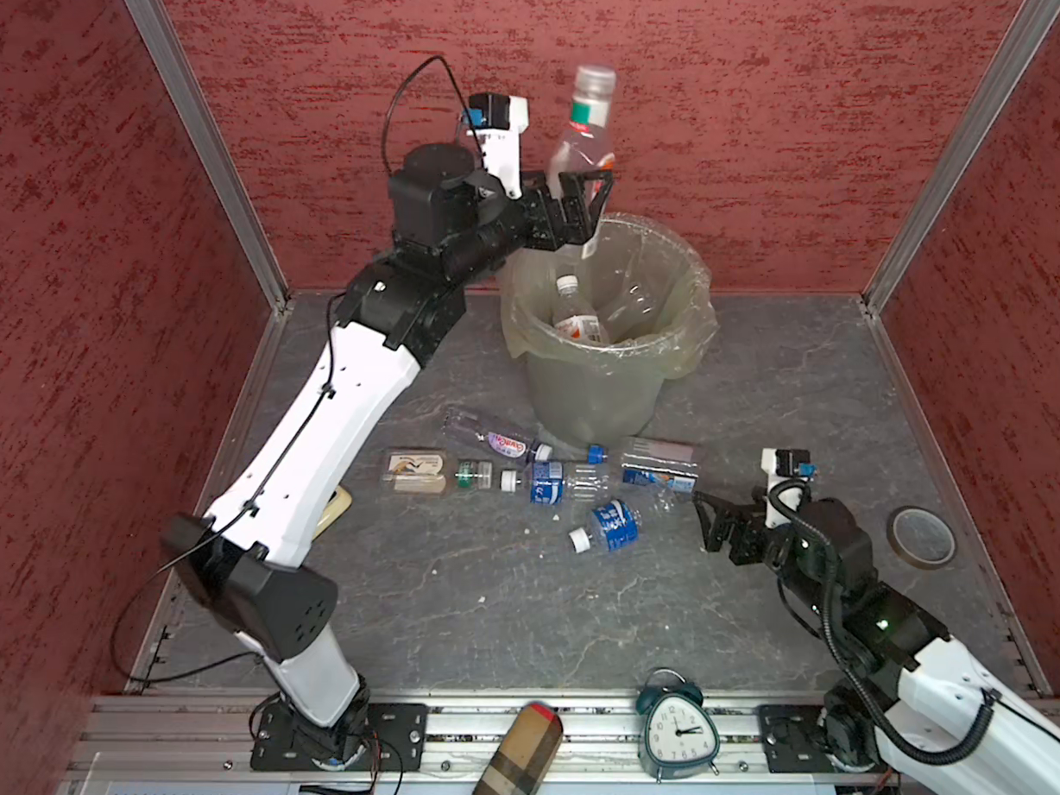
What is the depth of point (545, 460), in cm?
96.8
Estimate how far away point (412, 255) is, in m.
0.526
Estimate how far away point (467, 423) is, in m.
1.027
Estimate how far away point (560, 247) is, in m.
0.600
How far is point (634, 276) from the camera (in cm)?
99.4
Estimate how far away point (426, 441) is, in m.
1.044
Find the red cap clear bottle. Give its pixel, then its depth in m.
(630, 302), 0.972 m
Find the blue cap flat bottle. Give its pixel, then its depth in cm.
(672, 463), 99.6 cm
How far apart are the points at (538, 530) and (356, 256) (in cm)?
63.9
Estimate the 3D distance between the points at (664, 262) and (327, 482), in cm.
62.3
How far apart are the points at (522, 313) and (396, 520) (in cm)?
38.7
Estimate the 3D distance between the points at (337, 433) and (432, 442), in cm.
58.0
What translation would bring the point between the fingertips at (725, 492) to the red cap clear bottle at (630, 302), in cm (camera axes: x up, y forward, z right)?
26.3, 14.4, -10.7
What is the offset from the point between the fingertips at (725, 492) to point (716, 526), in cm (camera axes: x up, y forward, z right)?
-1.9, -9.3, -3.7
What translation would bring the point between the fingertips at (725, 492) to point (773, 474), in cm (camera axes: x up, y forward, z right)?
4.3, -10.0, 2.8
